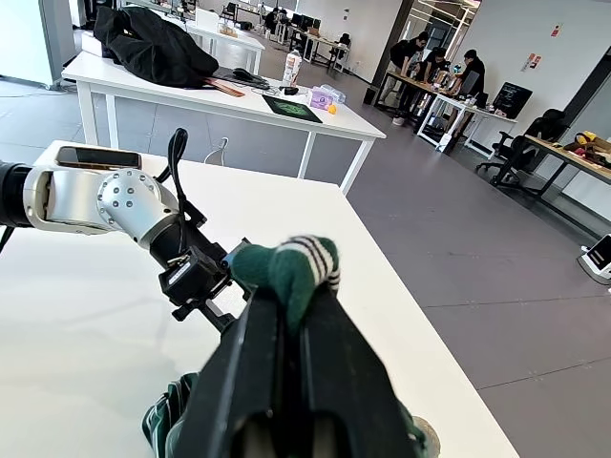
Query: Which sits further from the lens, the spot at (144, 77) or the spot at (316, 261)?
Result: the spot at (144, 77)
Query: Point to a bottle, then give the depth in mm.
Result: (292, 67), 1397 mm
Query: Range to the spot at (128, 25), in mm?
Result: about 1012 mm
